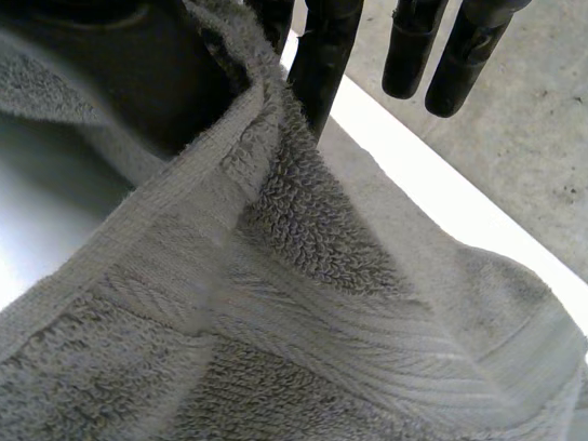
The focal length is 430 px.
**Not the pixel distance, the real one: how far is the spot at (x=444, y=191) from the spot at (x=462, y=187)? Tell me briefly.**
About 46 millimeters, straight-line.

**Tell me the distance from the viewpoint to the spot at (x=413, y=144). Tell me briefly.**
Estimated at 657 millimeters.

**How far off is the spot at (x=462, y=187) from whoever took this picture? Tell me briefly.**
Around 613 millimeters.

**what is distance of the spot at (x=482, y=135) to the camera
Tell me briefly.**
About 629 millimeters.

